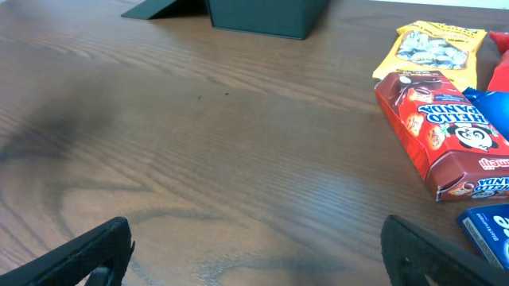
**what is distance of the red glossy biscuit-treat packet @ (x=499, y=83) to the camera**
289 mm

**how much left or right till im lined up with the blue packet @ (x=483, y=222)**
right: 171 mm

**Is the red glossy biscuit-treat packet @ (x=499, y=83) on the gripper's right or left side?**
right

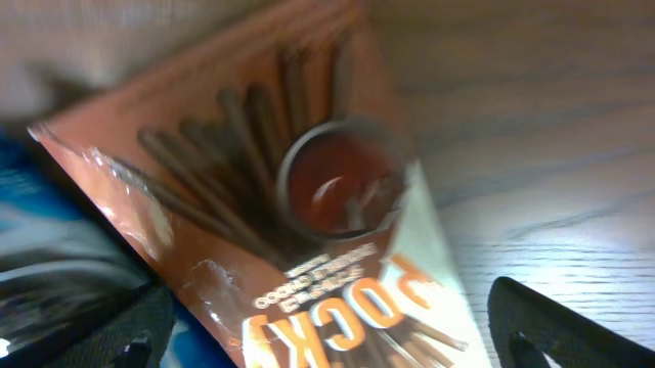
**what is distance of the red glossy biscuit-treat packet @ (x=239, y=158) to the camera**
77 mm

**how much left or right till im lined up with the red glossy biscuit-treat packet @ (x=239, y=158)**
left: 19 mm

